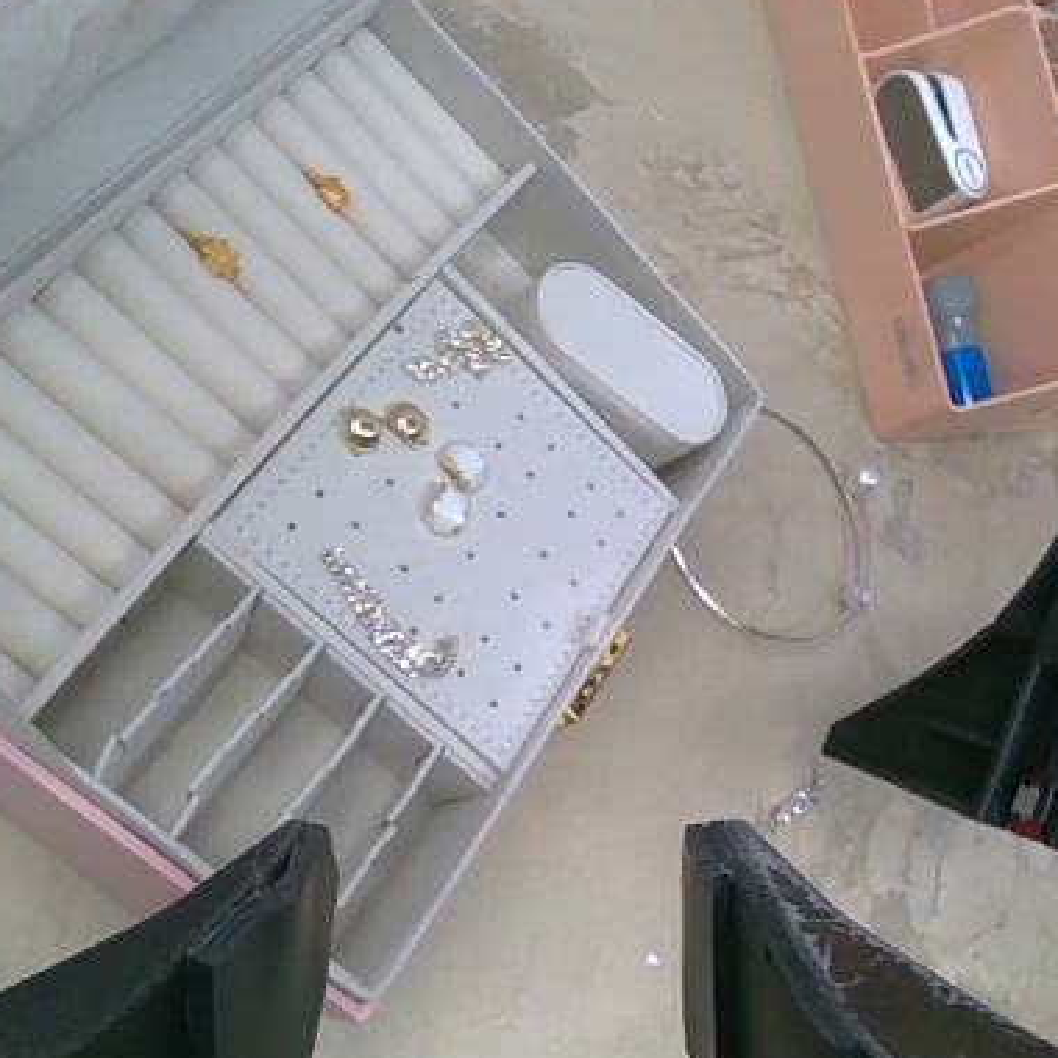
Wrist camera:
- If the image is covered over from the top downward, is the silvery sparkly strip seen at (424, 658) hidden before the lid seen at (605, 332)?
= no
- If this photo were flipped upside down, would the silvery sparkly strip appear below the lid?
= no
- A vertical line sweeps across the photo from right to left. Which does it reach last, the silvery sparkly strip or the lid?
= the silvery sparkly strip
